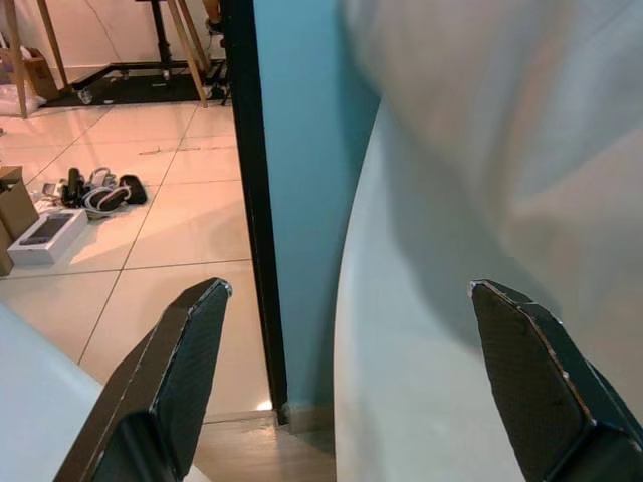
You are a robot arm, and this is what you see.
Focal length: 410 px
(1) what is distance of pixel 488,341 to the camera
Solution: 105 millimeters
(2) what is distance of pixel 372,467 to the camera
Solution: 289 millimeters
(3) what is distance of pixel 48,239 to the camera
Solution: 1190 millimeters
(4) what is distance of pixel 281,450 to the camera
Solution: 765 millimeters
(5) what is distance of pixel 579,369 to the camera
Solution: 72 millimeters
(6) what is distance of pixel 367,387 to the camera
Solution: 331 millimeters
